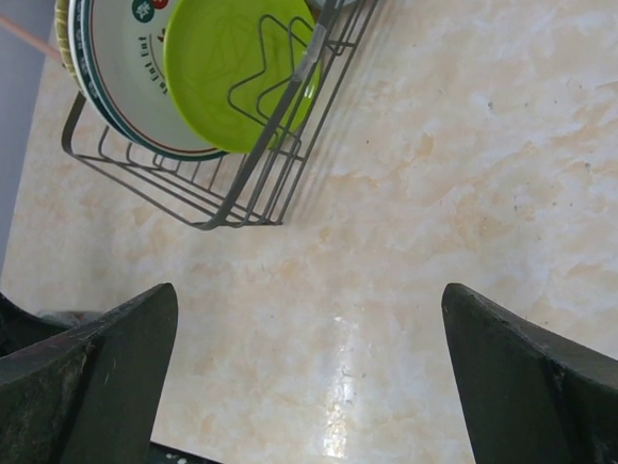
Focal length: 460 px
Guess how far pixel (490, 203) is from the lens. I need it in mm. Tell me briefly.
Answer:
From the viewpoint of this photo, pixel (490, 203) is 332 mm away.
Between pixel (92, 186) and pixel (45, 32), what's the distance in mm? Tell me briefly.
Answer:
The distance from pixel (92, 186) to pixel (45, 32) is 393 mm.
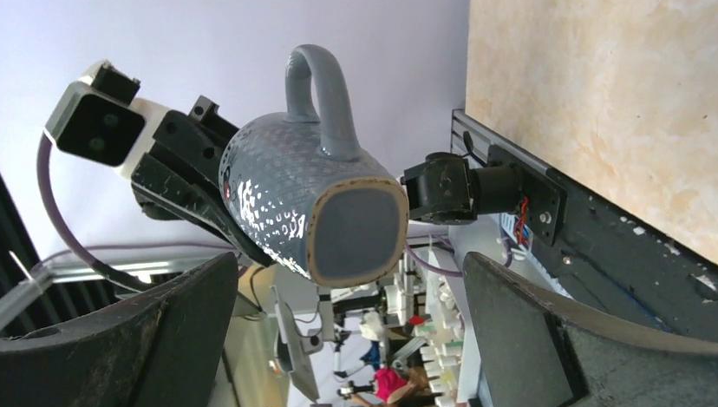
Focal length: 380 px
Guess how far pixel (261, 89) is from the lens. I need it in mm. Tell me briefly.
Answer:
From the viewpoint of this photo, pixel (261, 89) is 709 mm away.
Between pixel (181, 69) and pixel (229, 32), what's the distance in mm? Tell me briefly.
Answer:
The distance from pixel (181, 69) to pixel (229, 32) is 112 mm.
